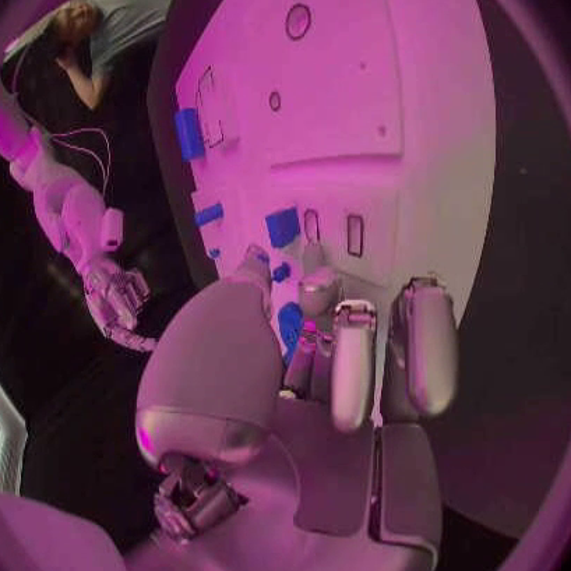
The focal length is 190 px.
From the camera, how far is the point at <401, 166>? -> 8.8 centimetres.
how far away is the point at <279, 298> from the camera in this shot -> 22.8 centimetres.
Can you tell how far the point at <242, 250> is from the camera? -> 24.1 centimetres.
